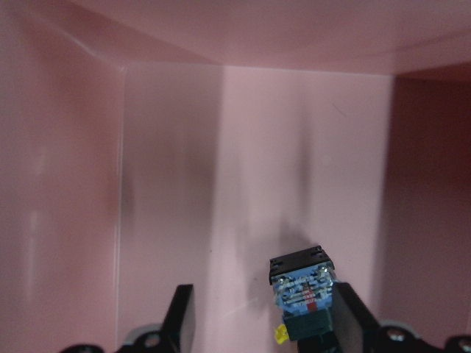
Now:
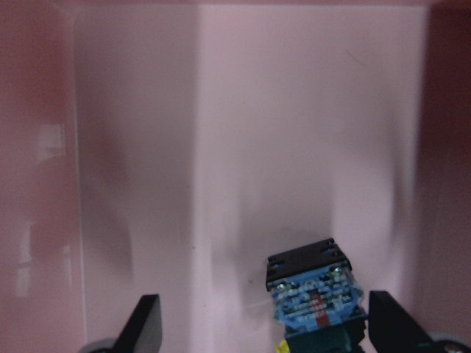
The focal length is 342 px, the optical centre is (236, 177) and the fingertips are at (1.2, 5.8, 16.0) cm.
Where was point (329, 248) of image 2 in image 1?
[317, 252]
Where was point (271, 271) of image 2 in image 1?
[273, 269]
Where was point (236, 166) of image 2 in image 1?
[247, 188]
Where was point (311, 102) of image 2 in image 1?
[305, 142]
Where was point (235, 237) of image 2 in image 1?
[244, 244]
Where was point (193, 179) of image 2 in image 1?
[213, 197]
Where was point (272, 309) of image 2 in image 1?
[274, 297]
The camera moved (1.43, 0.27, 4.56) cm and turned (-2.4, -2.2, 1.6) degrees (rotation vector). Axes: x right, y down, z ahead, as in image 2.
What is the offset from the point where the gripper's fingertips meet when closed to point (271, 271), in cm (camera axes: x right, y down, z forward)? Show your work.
Same point in image 1: (273, 269)
Lens distortion: small
With the camera's turn undone = (273, 269) rotated by (2.4, 2.2, -1.6) degrees = (288, 253)
Shift in y = 253 - 271 = -18 px
Pixels from centre = 253 - 177 = 76 px
Depth = (focal length × move down - pixels from centre × move ahead) / shift = (342 × 0.27 - 76 × 4.56) / (-18) = (92.34 - 346.56) / (-18) = -254.22 / (-18) = 14.1 cm
Right of the camera = (x - centre x) × depth / focal length = (271 - 236) × 14.1 / 342 = 1.4 cm
Down from the camera = (y - centre y) × depth / focal length = (271 - 177) × 14.1 / 342 = 3.9 cm
From the fingertips = (right, down, depth) - fingertips = (1.4, 3.9, 14.1) - (1.2, 5.8, 16.0) = (0.2, -1.9, -1.9) cm
Is that point where the fingertips would close? no
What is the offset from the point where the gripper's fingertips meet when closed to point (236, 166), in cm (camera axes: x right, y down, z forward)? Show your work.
Same point in image 1: (247, 188)
Lens distortion: small
With the camera's turn undone = (247, 188) rotated by (2.4, 2.2, -1.6) degrees = (260, 173)
Shift in x = 260 - 236 = 24 px
Pixels from centre = 260 - 236 = 24 px
Depth = (focal length × move right - pixels from centre × move ahead) / shift = (342 × 1.43 - 24 × 4.56) / 24 = (489.06 - 109.44) / 24 = 379.62 / 24 = 15.8 cm
Right of the camera = (x - centre x) × depth / focal length = (236 - 236) × 15.8 / 342 = 0.0 cm
Down from the camera = (y - centre y) × depth / focal length = (166 - 177) × 15.8 / 342 = -0.5 cm
From the fingertips = (right, down, depth) - fingertips = (0.0, -0.5, 15.8) - (1.2, 5.8, 16.0) = (-1.2, -6.3, -0.2) cm
Is that point where the fingertips would close? no
